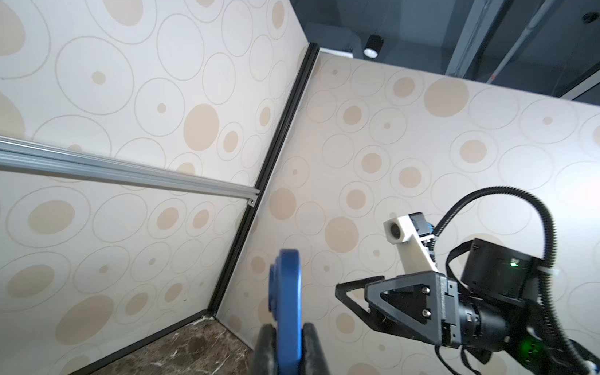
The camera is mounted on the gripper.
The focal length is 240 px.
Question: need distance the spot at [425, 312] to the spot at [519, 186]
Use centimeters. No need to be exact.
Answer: 56 centimeters

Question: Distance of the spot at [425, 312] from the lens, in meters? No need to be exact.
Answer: 0.26 meters

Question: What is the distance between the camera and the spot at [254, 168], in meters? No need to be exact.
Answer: 0.82 meters

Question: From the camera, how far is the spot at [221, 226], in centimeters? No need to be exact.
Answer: 78 centimeters

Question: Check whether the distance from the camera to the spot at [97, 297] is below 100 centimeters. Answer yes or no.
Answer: yes

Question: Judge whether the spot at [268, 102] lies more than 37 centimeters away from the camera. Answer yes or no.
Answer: yes

